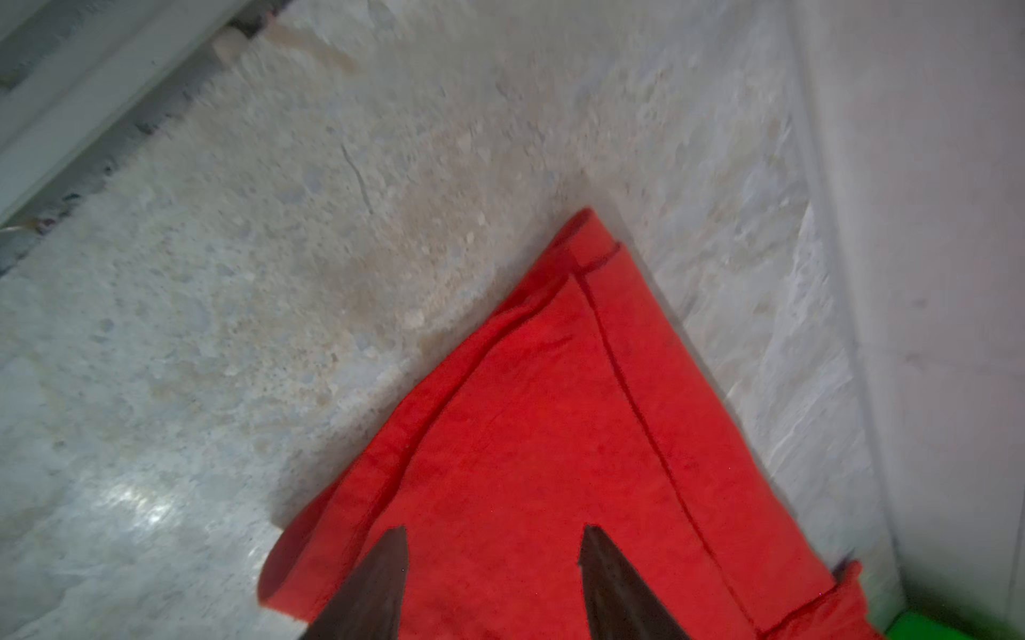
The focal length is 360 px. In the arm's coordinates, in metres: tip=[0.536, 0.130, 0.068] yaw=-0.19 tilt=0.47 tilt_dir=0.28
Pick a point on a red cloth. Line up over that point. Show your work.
Red cloth: at (567, 425)
Spot straight below the gripper: (442, 447)
Offset right in the image ≈ 0.059 m
Offset up in the image ≈ -0.006 m, ignoring height (the point only appears above the landing spot because of the viewpoint)
Image right, in the arm's axes = (cos(yaw), sin(yaw)) = (cos(-0.19), sin(-0.19)) = (0.982, -0.189)
Image up, in the arm's axes = (-sin(yaw), cos(yaw)) = (0.189, 0.982)
Move = offset right × image right + offset up × image up = 0.059 × (0.982, -0.189) + (-0.006) × (0.189, 0.982) = (0.057, -0.017) m
New position = tip + move = (0.536, 0.130) + (0.057, -0.017) = (0.593, 0.113) m
Distance to move = √(0.057² + (-0.017)²) = 0.059 m
Lined up already (within 0.02 m)? 0.059 ≥ 0.02, so no
